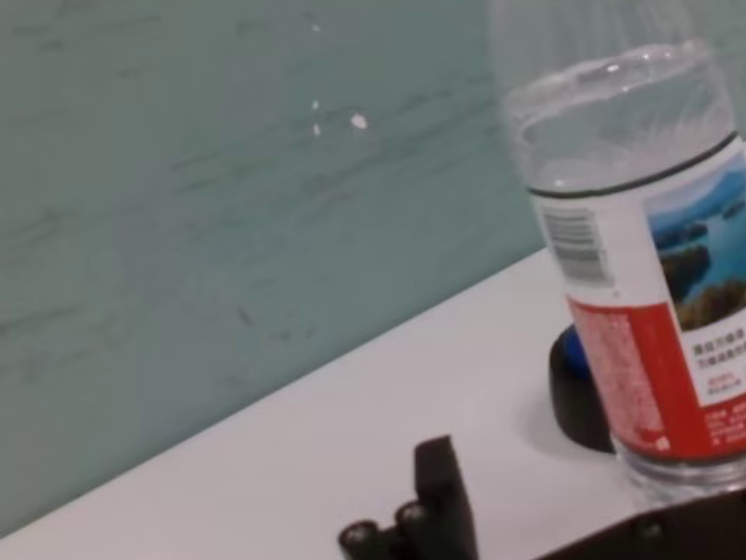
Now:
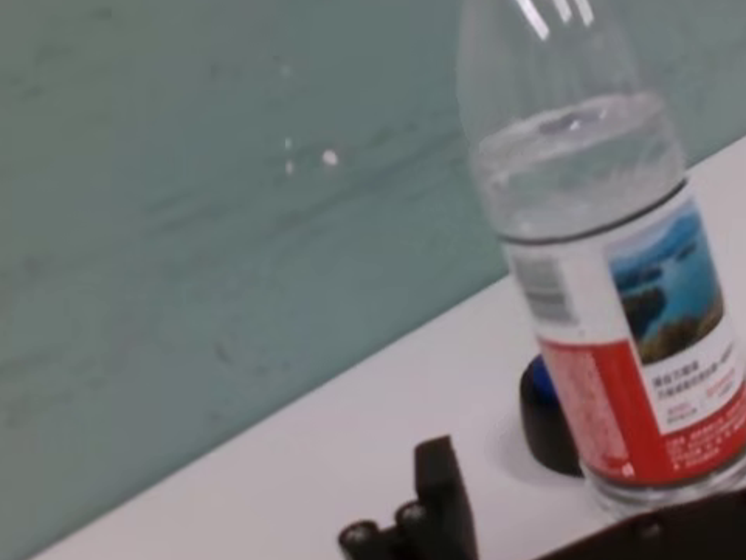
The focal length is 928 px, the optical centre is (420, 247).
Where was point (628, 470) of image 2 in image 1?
[663, 444]
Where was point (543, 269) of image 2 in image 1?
[576, 224]
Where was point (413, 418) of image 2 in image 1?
[436, 392]
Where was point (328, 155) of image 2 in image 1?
[357, 120]
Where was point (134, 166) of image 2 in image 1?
[159, 125]
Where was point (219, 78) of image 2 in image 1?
[247, 36]
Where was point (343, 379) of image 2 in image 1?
[369, 349]
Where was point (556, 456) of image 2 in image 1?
[584, 430]
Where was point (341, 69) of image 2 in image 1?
[374, 29]
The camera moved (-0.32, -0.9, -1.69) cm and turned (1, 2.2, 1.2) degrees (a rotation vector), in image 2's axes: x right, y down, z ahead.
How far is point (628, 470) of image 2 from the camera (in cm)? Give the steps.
Match in image 1: (663, 444)
Lens distortion: small
With the camera's turn undone = (663, 444) rotated by (-1, -2.2, -1.2) degrees = (630, 454)
Parallax in y = 454 - 470 = -16 px
Pixels from centre = 454 - 247 = 207 px
Depth = (focal length * move down - pixels from centre * move ahead) / parallax = (928 * (-0.9) - 207 * (-1.69)) / (-16) = (-835.2 - (-349.83)) / (-16) = -485.37 / (-16) = 30.3 cm
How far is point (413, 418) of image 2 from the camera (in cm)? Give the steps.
Match in image 1: (436, 392)
Lens distortion: small
With the camera's turn undone = (436, 392) rotated by (-1, -2.2, -1.2) degrees = (404, 409)
Parallax in x = 404 - 413 = -9 px, too small to triangulate
Depth ≈ 48.8 cm
